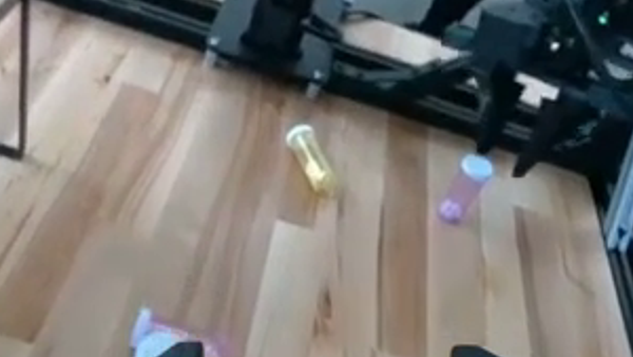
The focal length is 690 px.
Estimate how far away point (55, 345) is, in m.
0.431
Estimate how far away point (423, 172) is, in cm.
64.9
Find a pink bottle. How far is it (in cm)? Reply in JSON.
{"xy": [475, 172], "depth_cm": 57.2}
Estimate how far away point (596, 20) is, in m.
0.496
